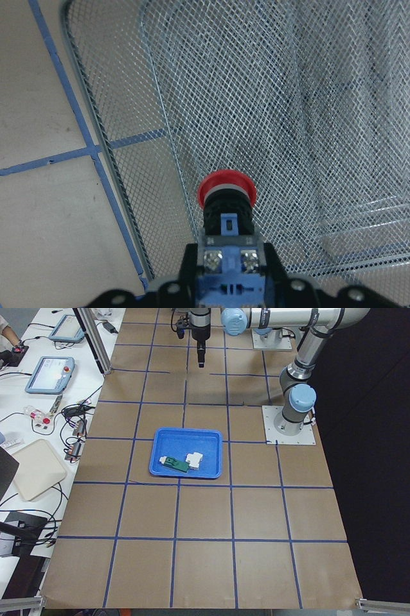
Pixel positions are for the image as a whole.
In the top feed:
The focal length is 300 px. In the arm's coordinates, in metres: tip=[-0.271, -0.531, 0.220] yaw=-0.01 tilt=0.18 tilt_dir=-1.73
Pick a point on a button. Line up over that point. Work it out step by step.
Button: pixel (226, 193)
Where the gripper would land: (220, 154)
Error right in the picture ≈ 0.000 m
Error up in the picture ≈ 0.027 m (as if seen from straight overhead; perspective puts the point's pixel below the landing spot)
Picture right, in the arm's axes = (cos(yaw), sin(yaw)) = (cos(-0.01), sin(-0.01)) = (1.000, -0.010)
Picture up, in the arm's axes = (-sin(yaw), cos(yaw)) = (0.010, 1.000)
Move = error right × picture right + error up × picture up = 0.000 × (1.000, -0.010) + 0.027 × (0.010, 1.000) = (0.000, 0.027) m
Target = tip + move = (-0.271, -0.531) + (0.000, 0.027) = (-0.271, -0.504) m
Length of the move = √(0.000² + 0.027²) = 0.027 m
Lined up already (within 0.02 m)? 0.027 ≥ 0.02, so no
